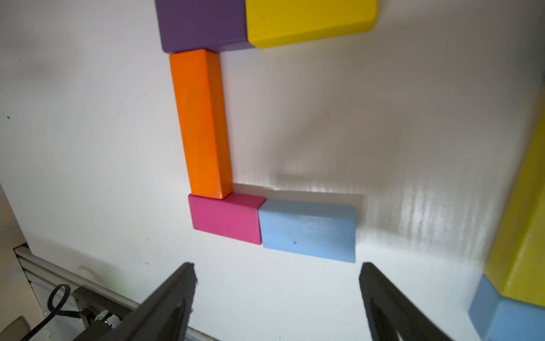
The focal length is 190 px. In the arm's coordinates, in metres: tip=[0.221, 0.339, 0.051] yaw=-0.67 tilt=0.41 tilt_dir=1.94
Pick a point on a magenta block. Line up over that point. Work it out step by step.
Magenta block: pixel (226, 219)
Where the gripper would land: (292, 239)
Offset right in the picture ≈ -0.050 m
Offset up in the picture ≈ 0.004 m
Picture right, in the arm's axes = (cos(yaw), sin(yaw)) = (cos(-0.67), sin(-0.67)) = (0.784, -0.621)
Picture up, in the arm's axes = (-sin(yaw), cos(yaw)) = (0.621, 0.784)
Move = offset right × picture right + offset up × picture up = -0.050 × (0.784, -0.621) + 0.004 × (0.621, 0.784) = (-0.037, 0.034) m
Goal = tip + move = (0.221, 0.339) + (-0.037, 0.034) = (0.184, 0.373) m
Distance to move = √((-0.037)² + 0.034²) = 0.050 m
Lined up before moving (within 0.02 m)? 0.050 ≥ 0.02, so no
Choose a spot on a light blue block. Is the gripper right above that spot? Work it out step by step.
Light blue block: pixel (308, 230)
Where the gripper would land: (292, 239)
Offset right in the picture ≈ 0.009 m
Offset up in the picture ≈ 0.007 m
Picture right, in the arm's axes = (cos(yaw), sin(yaw)) = (cos(-0.67), sin(-0.67)) = (0.784, -0.621)
Picture up, in the arm's axes = (-sin(yaw), cos(yaw)) = (0.621, 0.784)
Move = offset right × picture right + offset up × picture up = 0.009 × (0.784, -0.621) + 0.007 × (0.621, 0.784) = (0.011, 0.000) m
Goal = tip + move = (0.221, 0.339) + (0.011, 0.000) = (0.232, 0.339) m
Distance to move = √(0.011² + 0.000²) = 0.011 m
Lined up (within 0.02 m)? 0.011 < 0.02, so yes
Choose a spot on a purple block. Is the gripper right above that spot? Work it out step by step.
Purple block: pixel (201, 23)
Where the gripper would land: (292, 239)
Offset right in the picture ≈ -0.057 m
Offset up in the picture ≈ 0.119 m
Picture right, in the arm's axes = (cos(yaw), sin(yaw)) = (cos(-0.67), sin(-0.67)) = (0.784, -0.621)
Picture up, in the arm's axes = (-sin(yaw), cos(yaw)) = (0.621, 0.784)
Move = offset right × picture right + offset up × picture up = -0.057 × (0.784, -0.621) + 0.119 × (0.621, 0.784) = (0.029, 0.129) m
Goal = tip + move = (0.221, 0.339) + (0.029, 0.129) = (0.250, 0.468) m
Distance to move = √(0.029² + 0.129²) = 0.132 m
Lined up (within 0.02 m)? 0.132 ≥ 0.02, so no
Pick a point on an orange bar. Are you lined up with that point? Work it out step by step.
Orange bar: pixel (201, 124)
Where the gripper would land: (292, 239)
Offset right in the picture ≈ -0.063 m
Offset up in the picture ≈ 0.066 m
Picture right, in the arm's axes = (cos(yaw), sin(yaw)) = (cos(-0.67), sin(-0.67)) = (0.784, -0.621)
Picture up, in the arm's axes = (-sin(yaw), cos(yaw)) = (0.621, 0.784)
Move = offset right × picture right + offset up × picture up = -0.063 × (0.784, -0.621) + 0.066 × (0.621, 0.784) = (-0.008, 0.091) m
Goal = tip + move = (0.221, 0.339) + (-0.008, 0.091) = (0.213, 0.430) m
Distance to move = √((-0.008)² + 0.091²) = 0.091 m
Lined up (within 0.02 m)? 0.091 ≥ 0.02, so no
